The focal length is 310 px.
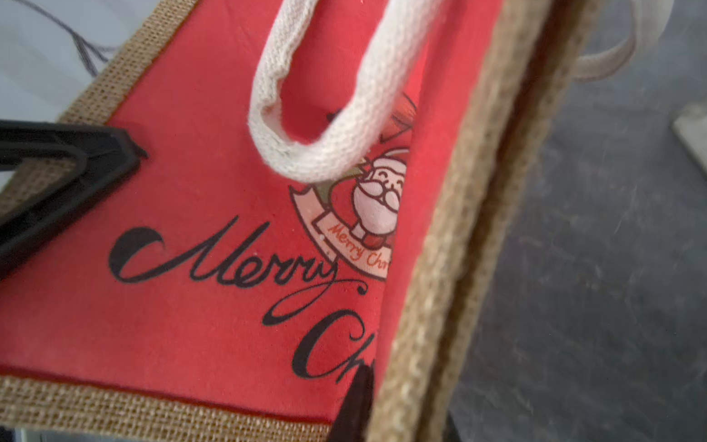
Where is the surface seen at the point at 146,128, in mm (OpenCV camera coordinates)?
(-77, -33, 124)

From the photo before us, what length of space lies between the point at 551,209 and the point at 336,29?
0.166 meters

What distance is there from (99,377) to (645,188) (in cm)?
27.9

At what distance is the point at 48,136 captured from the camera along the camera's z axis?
10.7cm

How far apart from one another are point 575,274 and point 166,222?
0.685 ft

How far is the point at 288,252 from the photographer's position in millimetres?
134

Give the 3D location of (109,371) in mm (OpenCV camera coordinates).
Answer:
(-81, 47, 115)

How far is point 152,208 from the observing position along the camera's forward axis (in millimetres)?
121

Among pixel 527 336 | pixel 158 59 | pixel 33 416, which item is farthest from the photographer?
pixel 527 336

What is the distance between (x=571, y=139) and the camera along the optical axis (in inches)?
7.84

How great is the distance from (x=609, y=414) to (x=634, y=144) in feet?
0.506

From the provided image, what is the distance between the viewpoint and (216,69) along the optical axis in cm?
13.9

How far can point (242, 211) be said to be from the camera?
13.1 cm

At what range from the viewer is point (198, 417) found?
0.119 meters

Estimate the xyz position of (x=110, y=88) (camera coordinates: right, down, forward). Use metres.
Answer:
(-0.090, -0.046, 0.124)

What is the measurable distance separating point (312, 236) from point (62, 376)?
3.52 inches

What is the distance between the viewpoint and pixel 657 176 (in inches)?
6.69

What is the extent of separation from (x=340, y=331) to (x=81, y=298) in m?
0.089

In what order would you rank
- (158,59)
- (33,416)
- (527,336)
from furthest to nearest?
(527,336) → (158,59) → (33,416)

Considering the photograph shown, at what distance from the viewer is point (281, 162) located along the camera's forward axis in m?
0.115

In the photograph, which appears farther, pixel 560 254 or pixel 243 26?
pixel 560 254

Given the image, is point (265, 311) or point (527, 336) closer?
point (265, 311)

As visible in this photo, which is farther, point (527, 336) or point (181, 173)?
point (527, 336)
